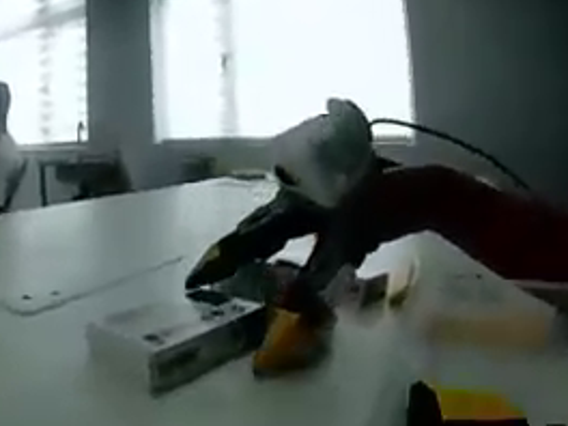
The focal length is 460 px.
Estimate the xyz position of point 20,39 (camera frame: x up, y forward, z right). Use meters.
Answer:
(1.604, 3.456, -2.354)

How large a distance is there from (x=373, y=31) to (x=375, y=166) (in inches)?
94.27

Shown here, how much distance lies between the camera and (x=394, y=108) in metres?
2.523

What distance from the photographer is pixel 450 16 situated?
2280mm

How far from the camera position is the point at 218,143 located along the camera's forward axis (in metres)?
2.949

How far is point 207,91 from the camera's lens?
2940 millimetres

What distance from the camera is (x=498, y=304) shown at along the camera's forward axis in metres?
0.443

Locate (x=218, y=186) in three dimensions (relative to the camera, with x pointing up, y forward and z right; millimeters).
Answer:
(93, 1572, -228)

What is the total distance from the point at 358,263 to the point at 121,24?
3.258m

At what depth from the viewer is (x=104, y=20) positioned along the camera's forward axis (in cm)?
306.2

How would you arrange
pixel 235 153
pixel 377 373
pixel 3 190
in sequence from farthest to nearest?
pixel 235 153 → pixel 3 190 → pixel 377 373

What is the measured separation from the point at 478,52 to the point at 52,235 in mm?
2323

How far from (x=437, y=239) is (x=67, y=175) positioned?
2.802 m

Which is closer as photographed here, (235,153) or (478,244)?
(478,244)

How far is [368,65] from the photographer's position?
2532mm

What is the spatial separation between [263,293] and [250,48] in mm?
2610

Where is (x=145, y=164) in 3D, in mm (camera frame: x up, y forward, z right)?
(342, 3126, -982)

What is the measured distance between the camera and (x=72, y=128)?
334.9cm

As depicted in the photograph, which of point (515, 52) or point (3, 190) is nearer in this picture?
point (3, 190)

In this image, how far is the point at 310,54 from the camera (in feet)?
8.688

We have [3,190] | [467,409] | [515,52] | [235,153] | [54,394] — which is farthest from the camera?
[235,153]

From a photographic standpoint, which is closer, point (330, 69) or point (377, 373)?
point (377, 373)

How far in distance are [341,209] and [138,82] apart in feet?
9.940
